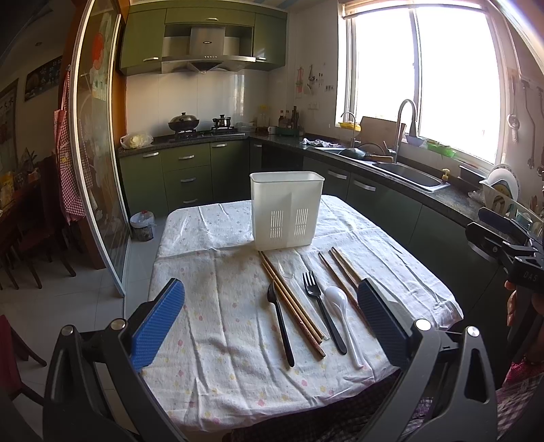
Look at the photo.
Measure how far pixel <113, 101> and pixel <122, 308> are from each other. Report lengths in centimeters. approx. 169.6 cm
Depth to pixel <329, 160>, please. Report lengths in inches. approx. 42.0 in
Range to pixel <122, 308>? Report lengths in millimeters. approx. 997 mm
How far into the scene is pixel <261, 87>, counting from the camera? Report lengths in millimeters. approx. 2251 mm
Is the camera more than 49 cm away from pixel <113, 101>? yes
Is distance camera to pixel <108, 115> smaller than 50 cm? no
